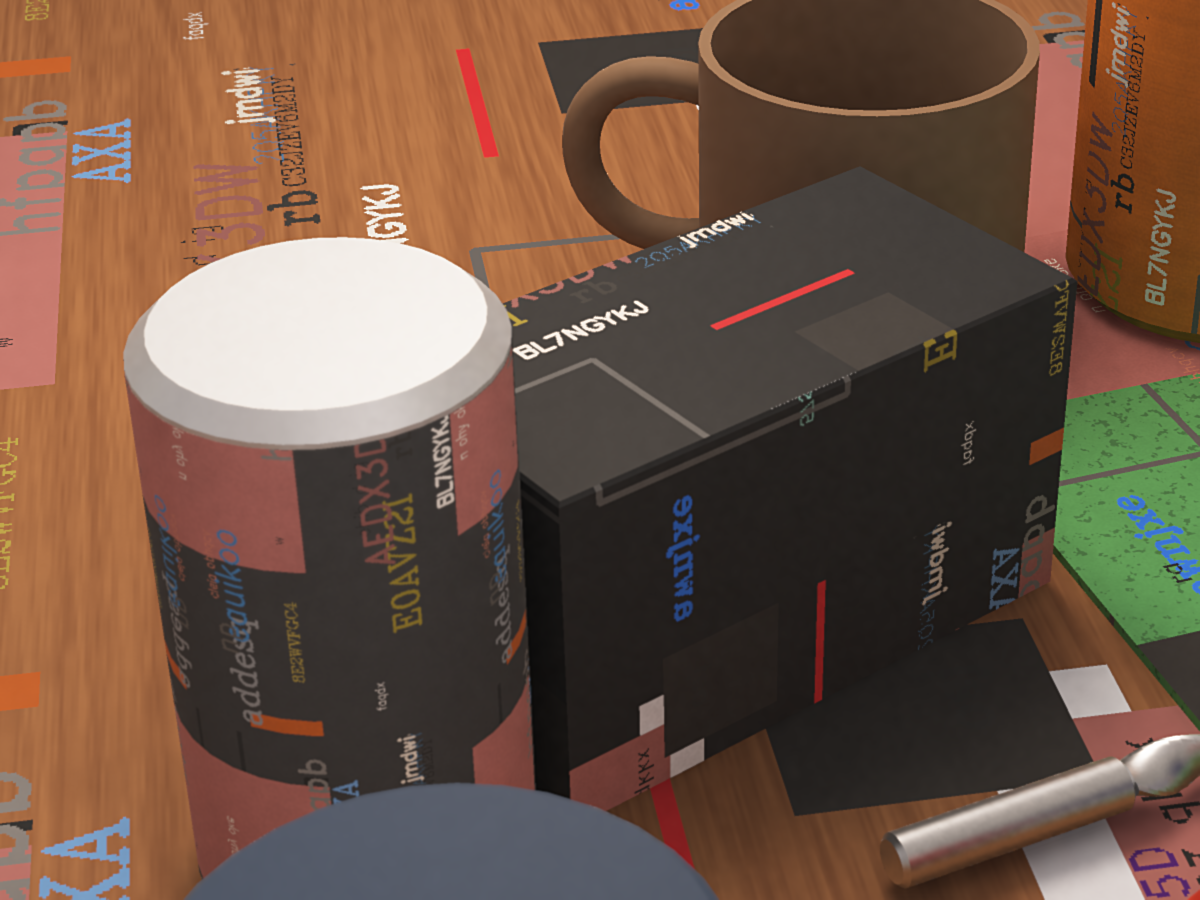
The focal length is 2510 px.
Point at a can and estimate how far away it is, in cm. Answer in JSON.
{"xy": [333, 530], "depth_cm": 41.0}
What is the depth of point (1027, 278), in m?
0.519
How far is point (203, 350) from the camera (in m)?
0.418
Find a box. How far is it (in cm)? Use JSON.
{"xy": [774, 469], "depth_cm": 48.7}
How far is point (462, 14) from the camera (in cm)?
83.7
